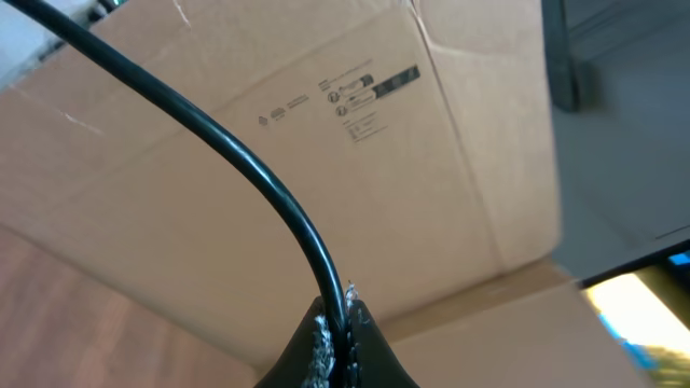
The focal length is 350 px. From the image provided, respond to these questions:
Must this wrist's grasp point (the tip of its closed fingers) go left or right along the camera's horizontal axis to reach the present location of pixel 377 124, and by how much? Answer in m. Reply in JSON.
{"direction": "right", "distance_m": 0.046}

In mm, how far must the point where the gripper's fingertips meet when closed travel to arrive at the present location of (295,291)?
667

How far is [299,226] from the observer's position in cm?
8.6

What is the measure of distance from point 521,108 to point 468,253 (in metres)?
0.318

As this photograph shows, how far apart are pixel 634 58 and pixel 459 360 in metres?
3.179

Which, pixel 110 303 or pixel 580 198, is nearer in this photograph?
pixel 110 303

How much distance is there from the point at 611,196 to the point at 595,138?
1.634 ft

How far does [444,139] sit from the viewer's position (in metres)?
0.545

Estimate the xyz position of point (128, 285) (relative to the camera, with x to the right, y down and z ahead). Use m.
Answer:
(-0.412, 0.170, 0.658)

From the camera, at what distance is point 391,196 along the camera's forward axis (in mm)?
601

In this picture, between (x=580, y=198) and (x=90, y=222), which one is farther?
(x=580, y=198)

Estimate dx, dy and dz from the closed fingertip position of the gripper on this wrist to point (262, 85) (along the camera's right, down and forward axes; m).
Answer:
(-0.106, -0.174, 0.352)

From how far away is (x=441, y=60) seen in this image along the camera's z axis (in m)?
0.469

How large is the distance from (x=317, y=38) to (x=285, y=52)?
1.69 inches

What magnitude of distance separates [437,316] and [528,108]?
0.495 metres

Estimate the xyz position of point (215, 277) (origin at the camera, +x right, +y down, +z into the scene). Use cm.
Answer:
(-25.6, 16.0, 68.0)

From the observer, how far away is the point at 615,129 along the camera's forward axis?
2.578 meters

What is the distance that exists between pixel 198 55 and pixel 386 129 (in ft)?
0.869

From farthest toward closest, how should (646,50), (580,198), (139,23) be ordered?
(646,50) > (580,198) > (139,23)

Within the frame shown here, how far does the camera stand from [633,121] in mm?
2539

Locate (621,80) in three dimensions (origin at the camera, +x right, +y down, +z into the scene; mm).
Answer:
(2140, -896, 2695)

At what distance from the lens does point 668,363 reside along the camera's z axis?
1.858 m

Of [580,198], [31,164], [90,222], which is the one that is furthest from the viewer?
[580,198]

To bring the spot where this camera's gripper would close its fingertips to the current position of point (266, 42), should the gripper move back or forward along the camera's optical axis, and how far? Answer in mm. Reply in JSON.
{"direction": "forward", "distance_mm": 321}

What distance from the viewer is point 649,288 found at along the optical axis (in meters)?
2.146

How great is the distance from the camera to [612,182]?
95.83 inches

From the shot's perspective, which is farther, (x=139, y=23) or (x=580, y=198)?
(x=580, y=198)
